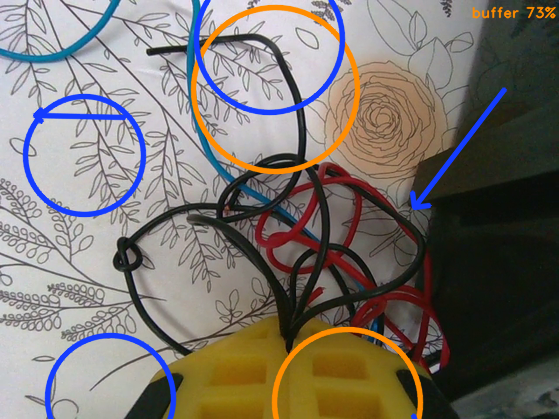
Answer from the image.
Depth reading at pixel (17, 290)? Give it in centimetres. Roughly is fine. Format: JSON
{"result_cm": 9}
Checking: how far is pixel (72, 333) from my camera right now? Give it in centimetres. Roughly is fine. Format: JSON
{"result_cm": 9}
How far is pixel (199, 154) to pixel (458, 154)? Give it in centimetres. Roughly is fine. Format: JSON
{"result_cm": 7}
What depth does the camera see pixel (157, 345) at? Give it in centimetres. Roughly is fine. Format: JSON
{"result_cm": 9}
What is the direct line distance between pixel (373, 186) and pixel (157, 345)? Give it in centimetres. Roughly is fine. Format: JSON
{"result_cm": 8}
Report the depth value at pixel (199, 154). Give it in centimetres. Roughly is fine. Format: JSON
{"result_cm": 10}
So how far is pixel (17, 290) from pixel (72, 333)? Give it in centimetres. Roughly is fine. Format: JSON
{"result_cm": 2}
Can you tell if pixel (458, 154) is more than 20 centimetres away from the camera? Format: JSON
{"result": false}
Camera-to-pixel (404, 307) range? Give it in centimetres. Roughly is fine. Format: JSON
{"result_cm": 10}
